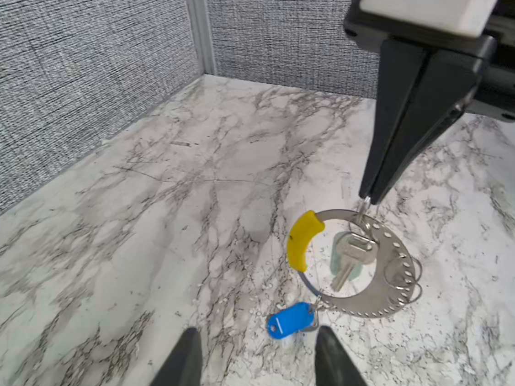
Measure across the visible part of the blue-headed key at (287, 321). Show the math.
Real span ≈ 5.1 cm
Edges: (267, 330), (314, 310)
Span in pixels = √((314 - 267)² + (330 - 310)²) = 51 px
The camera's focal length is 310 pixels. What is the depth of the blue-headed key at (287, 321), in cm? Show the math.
Depth = focal length · real span / span in pixels = 310 · 5.1 / 51 = 31.0 cm
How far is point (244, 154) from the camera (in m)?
0.543
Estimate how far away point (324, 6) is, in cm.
67.6
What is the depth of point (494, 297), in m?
0.319
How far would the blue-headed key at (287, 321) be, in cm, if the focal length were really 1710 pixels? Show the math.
Depth = focal length · real span / span in pixels = 1710 · 5.1 / 51 = 171.0 cm
